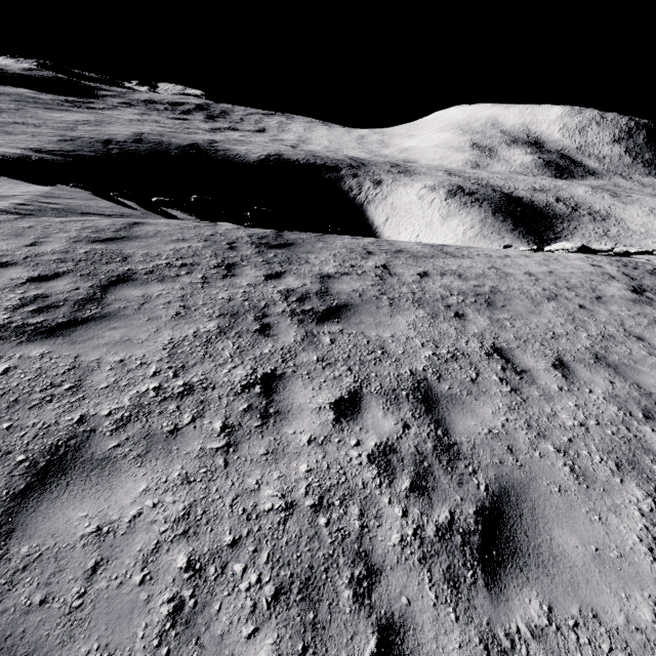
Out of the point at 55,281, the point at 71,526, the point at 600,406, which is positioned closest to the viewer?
the point at 71,526

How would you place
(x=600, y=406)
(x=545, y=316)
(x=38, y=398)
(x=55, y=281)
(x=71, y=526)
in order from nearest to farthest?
(x=71, y=526) < (x=38, y=398) < (x=600, y=406) < (x=55, y=281) < (x=545, y=316)

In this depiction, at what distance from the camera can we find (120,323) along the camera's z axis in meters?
4.95

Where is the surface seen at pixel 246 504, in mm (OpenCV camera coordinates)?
(-715, 1552, 2879)

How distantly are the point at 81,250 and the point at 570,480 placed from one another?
9334mm

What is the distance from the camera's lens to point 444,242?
228ft

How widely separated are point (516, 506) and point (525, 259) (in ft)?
39.4

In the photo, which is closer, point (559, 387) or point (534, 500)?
point (534, 500)

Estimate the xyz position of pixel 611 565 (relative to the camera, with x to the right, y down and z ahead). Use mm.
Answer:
(2486, 2081, 2877)

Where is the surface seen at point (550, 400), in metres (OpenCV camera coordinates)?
(3.28, 1.06, 4.82)

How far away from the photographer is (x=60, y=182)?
159ft

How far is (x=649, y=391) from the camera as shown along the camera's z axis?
17.8 feet

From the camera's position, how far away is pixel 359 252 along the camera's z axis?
395 inches

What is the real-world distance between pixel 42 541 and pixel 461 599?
3172 mm

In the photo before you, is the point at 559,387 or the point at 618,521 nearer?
the point at 618,521

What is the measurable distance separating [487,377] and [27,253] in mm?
8924

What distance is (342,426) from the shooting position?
3.81 meters

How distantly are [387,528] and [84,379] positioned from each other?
3723 millimetres

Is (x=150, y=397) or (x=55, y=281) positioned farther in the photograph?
(x=55, y=281)

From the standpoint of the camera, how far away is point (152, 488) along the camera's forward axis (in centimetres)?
288

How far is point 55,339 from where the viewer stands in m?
4.42

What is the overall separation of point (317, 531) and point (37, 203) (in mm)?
12780

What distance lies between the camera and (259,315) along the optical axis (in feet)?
18.9
